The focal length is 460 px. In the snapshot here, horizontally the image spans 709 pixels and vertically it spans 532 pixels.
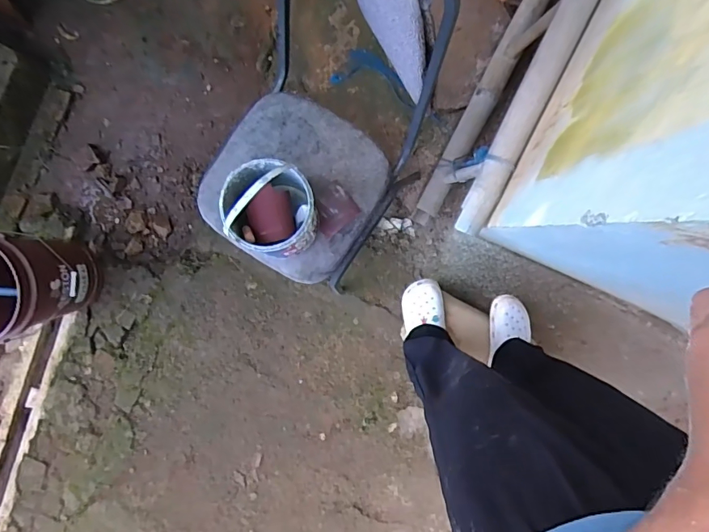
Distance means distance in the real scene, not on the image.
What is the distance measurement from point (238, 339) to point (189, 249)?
352 millimetres

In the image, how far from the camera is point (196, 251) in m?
1.559

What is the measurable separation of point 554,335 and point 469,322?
1.092ft

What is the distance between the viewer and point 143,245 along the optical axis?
1601 millimetres

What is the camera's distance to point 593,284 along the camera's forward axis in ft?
4.612

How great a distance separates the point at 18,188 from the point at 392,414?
1.511 meters

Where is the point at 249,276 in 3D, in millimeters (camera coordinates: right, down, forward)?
(-353, 37, 1527)

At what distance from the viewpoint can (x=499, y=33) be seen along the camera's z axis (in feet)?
4.451

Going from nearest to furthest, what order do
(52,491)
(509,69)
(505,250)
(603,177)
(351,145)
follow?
(603,177) < (351,145) < (509,69) < (505,250) < (52,491)

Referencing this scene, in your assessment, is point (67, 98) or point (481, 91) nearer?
point (481, 91)

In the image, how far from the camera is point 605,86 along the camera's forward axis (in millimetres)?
665

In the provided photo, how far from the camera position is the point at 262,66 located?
149.1 cm

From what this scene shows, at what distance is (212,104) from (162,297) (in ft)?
2.253

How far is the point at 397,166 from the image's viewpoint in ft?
3.770

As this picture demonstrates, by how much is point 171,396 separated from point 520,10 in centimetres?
165.6

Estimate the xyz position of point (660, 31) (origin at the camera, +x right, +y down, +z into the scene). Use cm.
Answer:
(37.4, -28.7, 57.0)

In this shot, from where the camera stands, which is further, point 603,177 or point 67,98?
point 67,98

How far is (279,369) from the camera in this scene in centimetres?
157.8

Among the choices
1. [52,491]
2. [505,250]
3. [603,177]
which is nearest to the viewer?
[603,177]

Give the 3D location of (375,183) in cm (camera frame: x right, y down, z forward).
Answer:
(5.0, -19.6, 109.5)

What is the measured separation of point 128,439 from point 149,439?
7.4 cm

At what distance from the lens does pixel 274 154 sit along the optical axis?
1.092 metres

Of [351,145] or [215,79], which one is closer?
[351,145]
